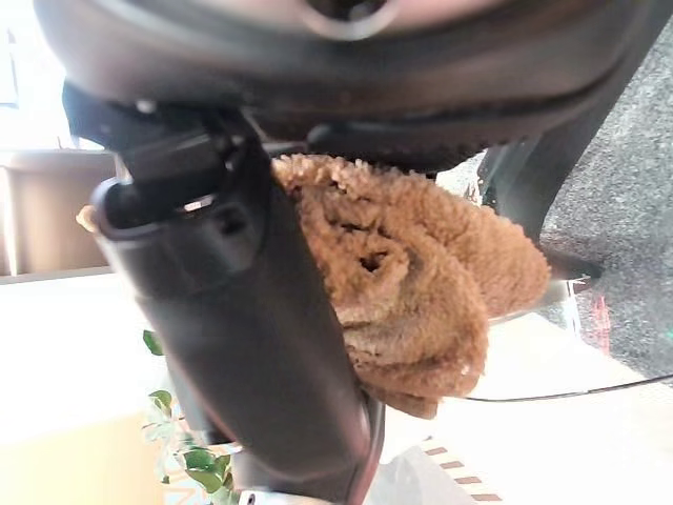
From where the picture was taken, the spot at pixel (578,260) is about 53.5 centimeters away.
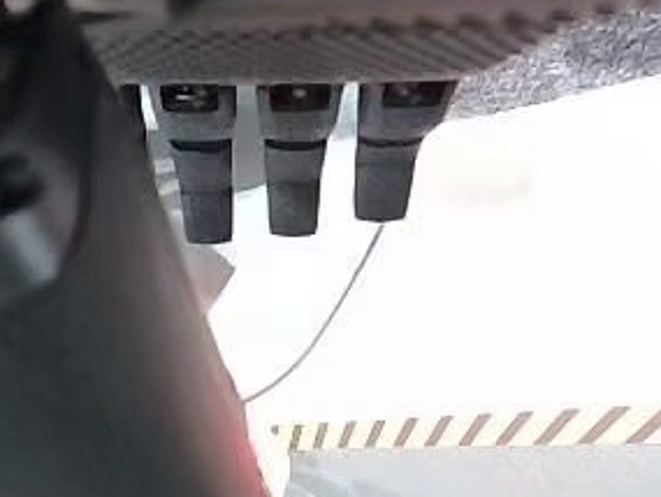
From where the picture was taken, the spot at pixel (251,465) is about 8.5 centimeters away.
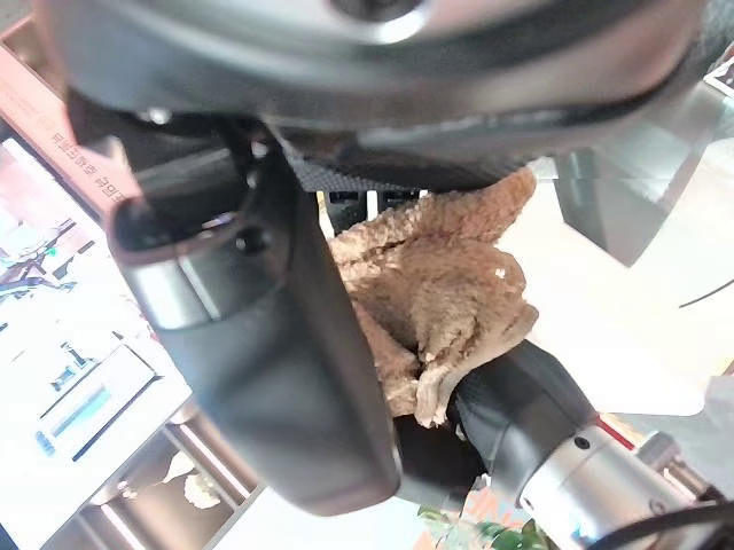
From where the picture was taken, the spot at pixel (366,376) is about 8.3 centimeters away.
